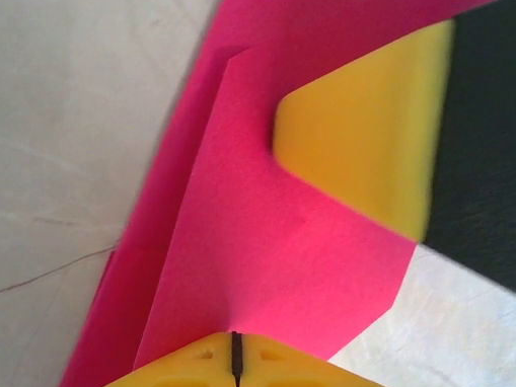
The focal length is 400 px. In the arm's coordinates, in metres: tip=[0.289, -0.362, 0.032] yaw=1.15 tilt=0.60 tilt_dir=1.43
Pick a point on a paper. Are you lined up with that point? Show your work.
Paper: at (249, 244)
Where the gripper would land if lowered vertically: (215, 334)
Error right in the picture ≈ 0.010 m
Error up in the picture ≈ 0.023 m
Picture right, in the arm's axes = (cos(yaw), sin(yaw)) = (cos(1.15), sin(1.15)) = (0.408, 0.913)
Picture up, in the arm's axes = (-sin(yaw), cos(yaw)) = (-0.913, 0.408)
Move = error right × picture right + error up × picture up = 0.010 × (0.408, 0.913) + 0.023 × (-0.913, 0.408) = (-0.017, 0.019) m
Target = tip + move = (0.289, -0.362) + (-0.017, 0.019) = (0.272, -0.343) m
Length of the move = √((-0.017)² + 0.019²) = 0.025 m
Lined up (within 0.02 m)? 0.025 ≥ 0.02, so no
